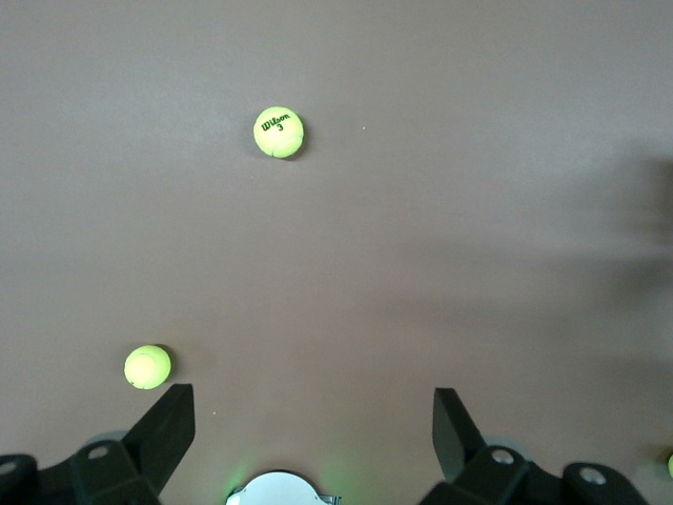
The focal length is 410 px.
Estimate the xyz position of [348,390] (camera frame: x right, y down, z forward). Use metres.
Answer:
(0.015, 0.227, 0.691)

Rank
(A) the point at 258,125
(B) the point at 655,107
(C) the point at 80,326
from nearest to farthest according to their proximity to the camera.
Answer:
(A) the point at 258,125, (B) the point at 655,107, (C) the point at 80,326

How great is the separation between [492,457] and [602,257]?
66.1 cm

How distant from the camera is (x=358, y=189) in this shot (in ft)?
2.05

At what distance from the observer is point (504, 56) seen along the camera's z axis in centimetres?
58.7

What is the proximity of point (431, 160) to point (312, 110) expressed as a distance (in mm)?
193

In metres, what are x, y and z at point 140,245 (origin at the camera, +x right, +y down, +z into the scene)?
(-0.317, -0.018, 0.644)

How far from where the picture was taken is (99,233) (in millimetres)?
640

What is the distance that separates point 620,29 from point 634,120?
12.9cm

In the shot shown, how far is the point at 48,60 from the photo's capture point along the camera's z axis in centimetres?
59.1

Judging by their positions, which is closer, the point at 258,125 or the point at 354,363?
the point at 258,125

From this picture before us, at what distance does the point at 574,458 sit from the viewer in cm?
71.6

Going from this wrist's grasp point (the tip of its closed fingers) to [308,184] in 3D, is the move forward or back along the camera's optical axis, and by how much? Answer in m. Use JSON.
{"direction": "forward", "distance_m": 0.460}

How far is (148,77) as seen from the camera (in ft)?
1.95

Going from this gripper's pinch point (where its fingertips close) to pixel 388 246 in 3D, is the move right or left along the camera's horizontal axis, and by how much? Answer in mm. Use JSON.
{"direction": "right", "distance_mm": 87}

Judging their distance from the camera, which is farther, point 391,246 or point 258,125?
point 391,246

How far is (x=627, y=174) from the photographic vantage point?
2.028ft

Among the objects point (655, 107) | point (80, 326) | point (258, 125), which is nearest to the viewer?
point (258, 125)

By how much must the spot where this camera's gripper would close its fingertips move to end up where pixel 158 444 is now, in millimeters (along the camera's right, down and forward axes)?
(-45, -5, -41)

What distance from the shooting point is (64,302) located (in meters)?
0.66

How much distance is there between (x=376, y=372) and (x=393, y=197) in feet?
0.96

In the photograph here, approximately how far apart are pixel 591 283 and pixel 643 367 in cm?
18.0

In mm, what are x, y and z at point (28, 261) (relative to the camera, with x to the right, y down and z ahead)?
(-500, 7, 649)

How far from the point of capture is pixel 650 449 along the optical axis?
711 mm

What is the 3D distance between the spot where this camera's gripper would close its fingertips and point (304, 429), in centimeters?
59.4

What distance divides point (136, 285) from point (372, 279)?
383 millimetres
